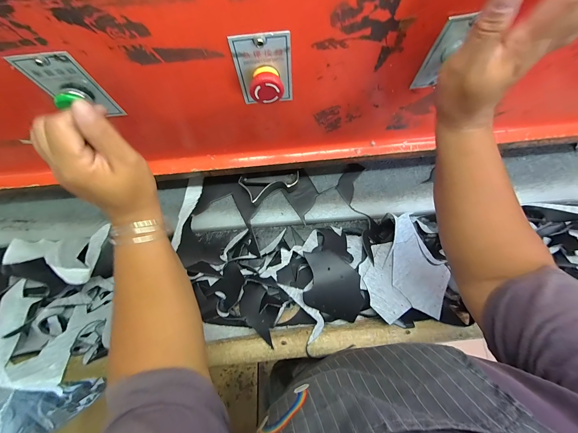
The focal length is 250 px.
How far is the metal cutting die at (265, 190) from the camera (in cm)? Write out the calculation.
Edge pixels: (237, 183), (299, 176)
Actual size ≈ 11.9 cm
Size in pixels = √((299 − 237)² + (183 − 176)²) = 62 px
Distance = focal length × actual size ÷ size in pixels = 250 × 11.9 ÷ 62 = 48.0 cm
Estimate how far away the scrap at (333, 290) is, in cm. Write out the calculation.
Edge pixels: (334, 252), (334, 318)
Actual size ≈ 11.6 cm
Size in pixels = 318 − 252 = 66 px
Distance = focal length × actual size ÷ size in pixels = 250 × 11.6 ÷ 66 = 43.9 cm
